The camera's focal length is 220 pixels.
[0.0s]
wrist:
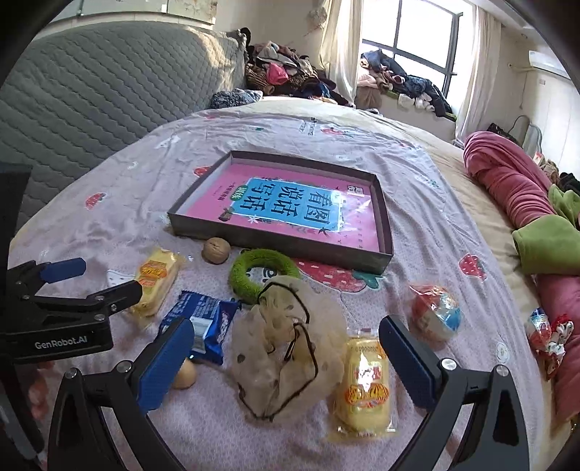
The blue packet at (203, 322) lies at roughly 18cm from the camera.
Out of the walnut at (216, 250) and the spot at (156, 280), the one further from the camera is the walnut at (216, 250).
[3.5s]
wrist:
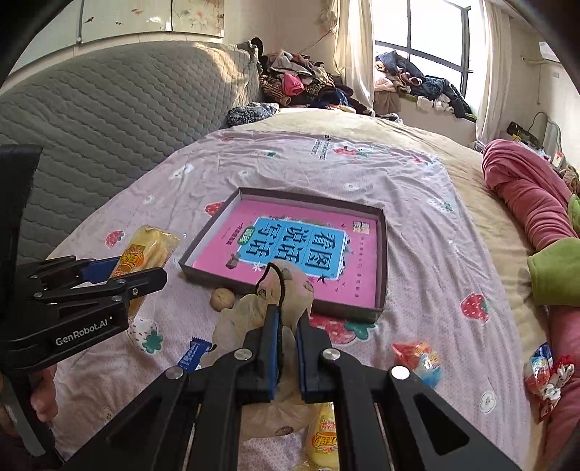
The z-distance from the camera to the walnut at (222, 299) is 29cm.
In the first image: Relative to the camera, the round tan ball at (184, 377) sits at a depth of 14cm.
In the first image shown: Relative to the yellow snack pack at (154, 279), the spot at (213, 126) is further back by 42cm.
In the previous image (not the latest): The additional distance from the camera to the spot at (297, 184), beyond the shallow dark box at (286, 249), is 12cm.
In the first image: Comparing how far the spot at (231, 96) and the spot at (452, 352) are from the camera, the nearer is the spot at (452, 352).
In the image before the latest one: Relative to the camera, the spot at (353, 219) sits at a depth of 33cm.
